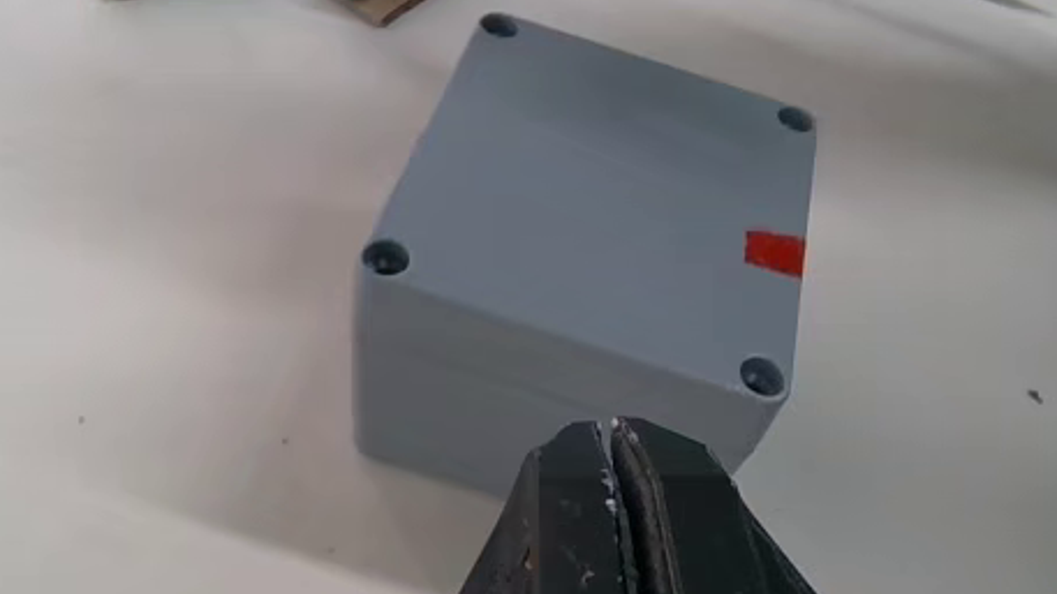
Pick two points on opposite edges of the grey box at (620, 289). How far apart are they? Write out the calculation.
Physical size ≈ 7.1 cm
Edge pixels: (380, 219), (793, 340)
Size in the image = √((793 − 380)² + (340 − 219)²) = 430 px
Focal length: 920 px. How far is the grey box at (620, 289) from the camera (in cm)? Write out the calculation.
Depth = focal length × physical size ÷ size in the image = 920 × 7.1 ÷ 430 = 15.2 cm
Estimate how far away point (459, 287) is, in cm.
14.4
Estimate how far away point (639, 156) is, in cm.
16.9
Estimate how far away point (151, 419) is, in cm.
18.5
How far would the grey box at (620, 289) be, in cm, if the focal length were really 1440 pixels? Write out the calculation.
Depth = focal length × physical size ÷ size in the image = 1440 × 7.1 ÷ 430 = 23.8 cm
